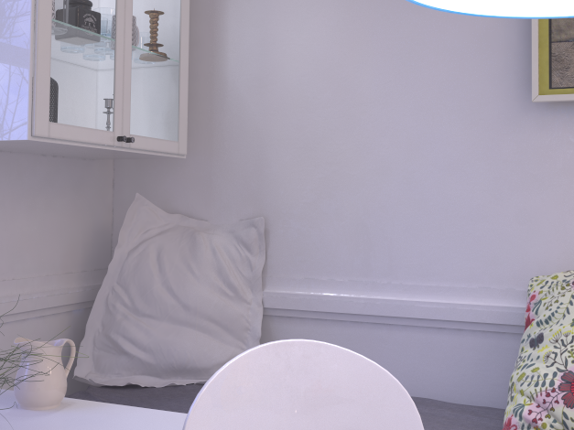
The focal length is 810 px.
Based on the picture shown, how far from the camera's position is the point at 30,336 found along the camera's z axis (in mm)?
2682

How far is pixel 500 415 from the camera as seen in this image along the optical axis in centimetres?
236

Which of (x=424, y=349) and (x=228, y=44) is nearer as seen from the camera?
(x=424, y=349)

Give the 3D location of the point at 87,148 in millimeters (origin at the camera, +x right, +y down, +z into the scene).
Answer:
(-590, -196, 2379)

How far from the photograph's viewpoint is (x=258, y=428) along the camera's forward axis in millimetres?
1379

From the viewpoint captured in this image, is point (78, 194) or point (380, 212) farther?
point (78, 194)

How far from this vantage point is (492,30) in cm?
255

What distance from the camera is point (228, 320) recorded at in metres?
2.77

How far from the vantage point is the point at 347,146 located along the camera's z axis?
108 inches

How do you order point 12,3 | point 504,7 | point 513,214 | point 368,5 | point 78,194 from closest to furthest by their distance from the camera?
1. point 504,7
2. point 12,3
3. point 513,214
4. point 368,5
5. point 78,194

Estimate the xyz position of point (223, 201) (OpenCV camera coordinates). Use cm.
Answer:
(-23, -5, 291)

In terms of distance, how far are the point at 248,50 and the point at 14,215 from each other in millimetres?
987

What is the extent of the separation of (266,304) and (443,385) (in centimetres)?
64

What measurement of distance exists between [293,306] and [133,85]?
36.2 inches

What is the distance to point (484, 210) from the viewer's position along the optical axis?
2.56 metres

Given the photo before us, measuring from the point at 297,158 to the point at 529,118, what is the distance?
0.78m

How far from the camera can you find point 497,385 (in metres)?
2.56

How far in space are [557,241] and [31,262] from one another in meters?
1.67

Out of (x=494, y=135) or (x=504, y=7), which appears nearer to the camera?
(x=504, y=7)

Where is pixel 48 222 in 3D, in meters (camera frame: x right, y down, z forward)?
(-0.81, 0.03, 2.75)

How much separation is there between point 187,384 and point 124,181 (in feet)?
2.78

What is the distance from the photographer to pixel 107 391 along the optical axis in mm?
2573

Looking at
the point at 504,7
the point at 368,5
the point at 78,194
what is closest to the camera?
the point at 504,7
